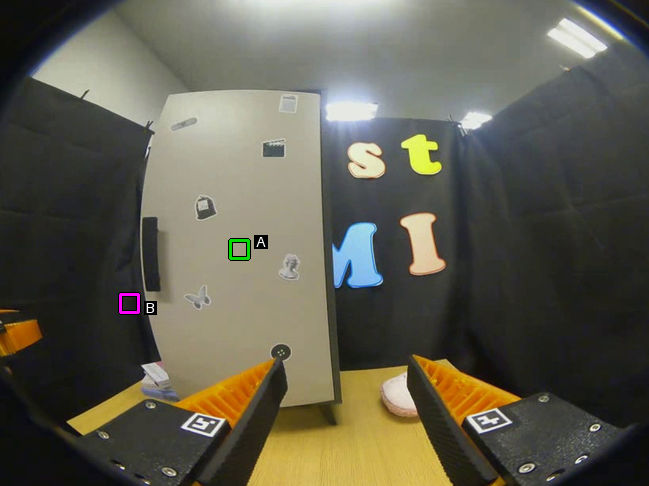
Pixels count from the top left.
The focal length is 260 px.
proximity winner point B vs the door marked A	door marked A
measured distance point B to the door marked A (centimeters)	87.8
